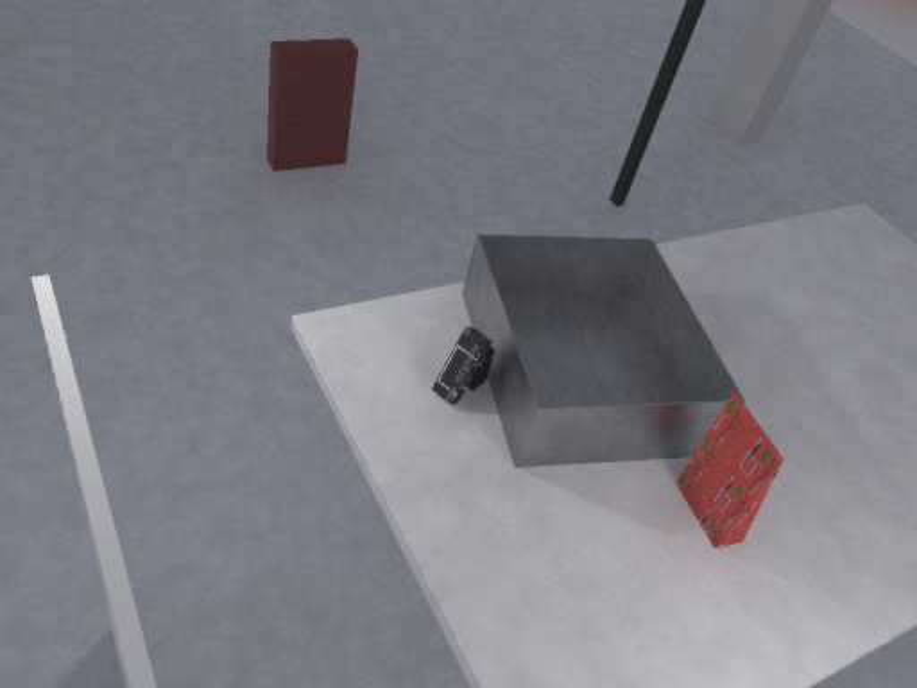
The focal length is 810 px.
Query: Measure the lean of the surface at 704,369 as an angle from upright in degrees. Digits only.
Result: 0
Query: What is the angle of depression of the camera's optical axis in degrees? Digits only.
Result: 44
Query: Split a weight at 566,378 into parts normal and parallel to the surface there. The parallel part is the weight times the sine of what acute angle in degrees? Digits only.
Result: 0
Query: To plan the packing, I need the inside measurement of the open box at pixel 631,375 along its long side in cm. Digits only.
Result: 35.8
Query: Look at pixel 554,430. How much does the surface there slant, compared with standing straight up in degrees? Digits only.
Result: 0
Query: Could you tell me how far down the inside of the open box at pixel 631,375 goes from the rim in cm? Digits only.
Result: 12.5
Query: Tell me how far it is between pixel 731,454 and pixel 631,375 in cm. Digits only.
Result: 28.8
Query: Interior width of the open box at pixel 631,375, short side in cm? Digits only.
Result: 30.7
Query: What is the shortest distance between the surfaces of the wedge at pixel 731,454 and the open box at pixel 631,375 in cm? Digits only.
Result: 3.7
